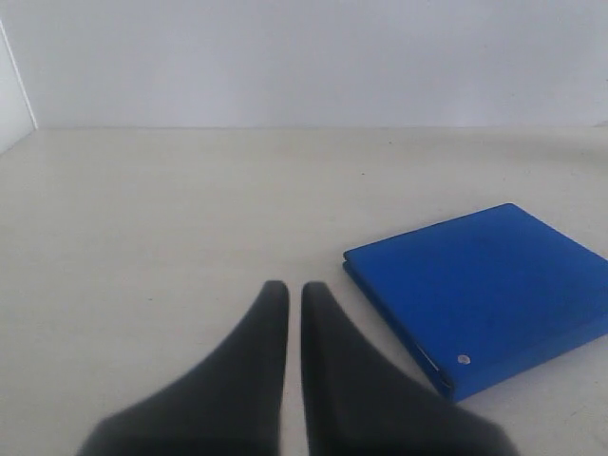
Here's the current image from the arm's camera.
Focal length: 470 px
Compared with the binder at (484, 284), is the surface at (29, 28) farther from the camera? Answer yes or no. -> Yes
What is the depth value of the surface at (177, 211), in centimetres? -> 50.5 centimetres
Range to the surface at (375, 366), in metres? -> 0.076 metres
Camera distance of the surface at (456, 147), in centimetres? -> 61.5 centimetres
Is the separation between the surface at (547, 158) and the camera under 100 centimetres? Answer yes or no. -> Yes
